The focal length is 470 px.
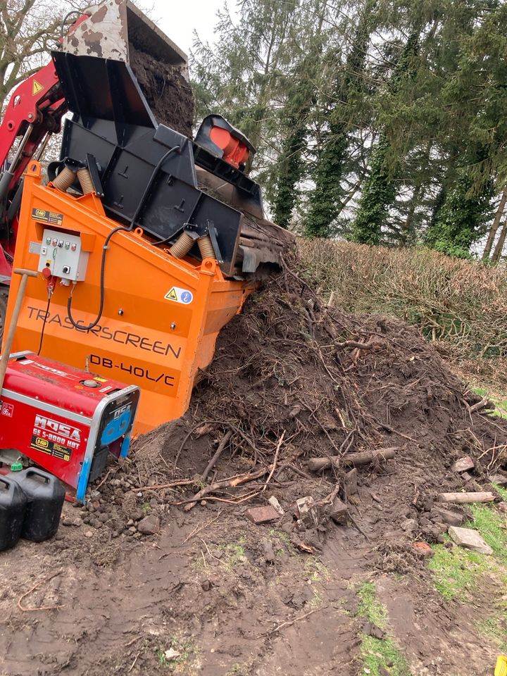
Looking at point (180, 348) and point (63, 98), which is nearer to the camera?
point (180, 348)

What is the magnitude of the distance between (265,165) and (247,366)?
2121cm

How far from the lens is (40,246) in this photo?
3785 mm

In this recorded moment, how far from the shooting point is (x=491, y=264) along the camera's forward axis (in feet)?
40.9

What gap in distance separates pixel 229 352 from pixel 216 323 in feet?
1.04

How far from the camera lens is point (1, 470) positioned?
2.79 m

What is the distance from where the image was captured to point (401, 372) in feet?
18.6

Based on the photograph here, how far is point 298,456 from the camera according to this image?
388cm

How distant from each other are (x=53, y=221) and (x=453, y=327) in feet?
32.7

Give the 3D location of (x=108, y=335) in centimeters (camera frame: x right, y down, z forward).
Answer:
(-116, -2, 375)

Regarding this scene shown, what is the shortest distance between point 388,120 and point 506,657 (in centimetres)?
1771

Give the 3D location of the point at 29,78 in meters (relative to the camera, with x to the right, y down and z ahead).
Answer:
(-2.30, -2.68, 4.81)

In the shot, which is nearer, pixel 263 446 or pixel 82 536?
pixel 82 536

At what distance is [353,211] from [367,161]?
2.99 meters

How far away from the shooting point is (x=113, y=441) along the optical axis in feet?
10.4

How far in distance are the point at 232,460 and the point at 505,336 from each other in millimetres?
9066

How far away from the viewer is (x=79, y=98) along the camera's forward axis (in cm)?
391

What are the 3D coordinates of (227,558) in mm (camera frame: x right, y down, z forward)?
(-156, 1335, 2832)

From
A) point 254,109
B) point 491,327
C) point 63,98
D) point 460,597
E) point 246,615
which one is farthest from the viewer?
point 254,109

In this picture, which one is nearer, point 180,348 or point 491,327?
point 180,348

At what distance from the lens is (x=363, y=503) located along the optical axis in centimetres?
385

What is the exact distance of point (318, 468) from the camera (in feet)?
12.4

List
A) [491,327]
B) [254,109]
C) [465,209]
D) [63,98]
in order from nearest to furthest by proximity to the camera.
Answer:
[63,98] → [491,327] → [465,209] → [254,109]
